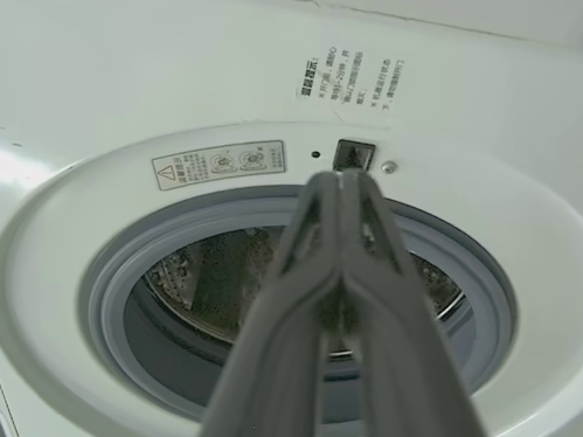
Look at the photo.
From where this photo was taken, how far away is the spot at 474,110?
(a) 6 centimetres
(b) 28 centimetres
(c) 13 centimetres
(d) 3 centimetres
b
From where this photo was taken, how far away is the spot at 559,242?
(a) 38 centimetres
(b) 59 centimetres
a
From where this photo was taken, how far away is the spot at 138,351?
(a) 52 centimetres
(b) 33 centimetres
a
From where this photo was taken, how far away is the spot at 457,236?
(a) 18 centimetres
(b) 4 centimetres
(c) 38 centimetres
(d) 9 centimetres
c
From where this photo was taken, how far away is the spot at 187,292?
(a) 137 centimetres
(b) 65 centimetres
b
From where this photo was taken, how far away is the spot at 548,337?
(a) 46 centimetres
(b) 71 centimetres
a
